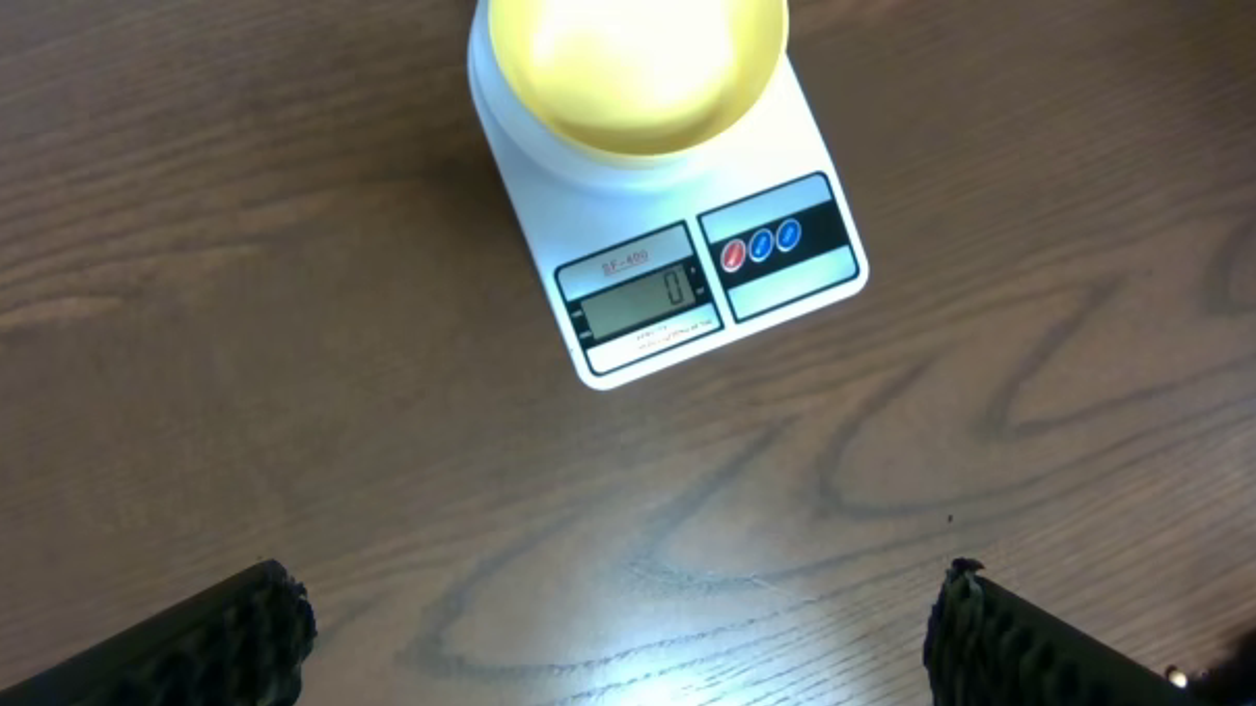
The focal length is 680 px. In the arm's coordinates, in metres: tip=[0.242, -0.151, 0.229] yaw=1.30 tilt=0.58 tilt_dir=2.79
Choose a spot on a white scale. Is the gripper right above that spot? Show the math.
White scale: pixel (692, 250)
Where the gripper would land: (599, 500)
Error right in the image ≈ 0.043 m
Error up in the image ≈ 0.119 m
Image right, in the arm's axes = (cos(yaw), sin(yaw)) = (cos(1.30), sin(1.30)) = (0.267, 0.964)
Image up, in the arm's axes = (-sin(yaw), cos(yaw)) = (-0.964, 0.267)
Move = error right · image right + error up · image up = 0.043 · (0.267, 0.964) + 0.119 · (-0.964, 0.267) = (-0.103, 0.073) m
New position = tip + move = (0.242, -0.151) + (-0.103, 0.073) = (0.139, -0.078) m
Length of the move = √((-0.103)² + 0.073²) = 0.126 m
Lined up (within 0.02 m)? 0.126 ≥ 0.02, so no
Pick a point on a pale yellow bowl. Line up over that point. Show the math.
Pale yellow bowl: pixel (636, 73)
Where the gripper would land: (599, 500)
Error right in the image ≈ 0.014 m
Error up in the image ≈ 0.194 m
Image right, in the arm's axes = (cos(yaw), sin(yaw)) = (cos(1.30), sin(1.30)) = (0.267, 0.964)
Image up, in the arm's axes = (-sin(yaw), cos(yaw)) = (-0.964, 0.267)
Move = error right · image right + error up · image up = 0.014 · (0.267, 0.964) + 0.194 · (-0.964, 0.267) = (-0.183, 0.065) m
New position = tip + move = (0.242, -0.151) + (-0.183, 0.065) = (0.059, -0.086) m
Length of the move = √((-0.183)² + 0.065²) = 0.194 m
Lined up before moving (within 0.02 m)? 0.194 ≥ 0.02, so no
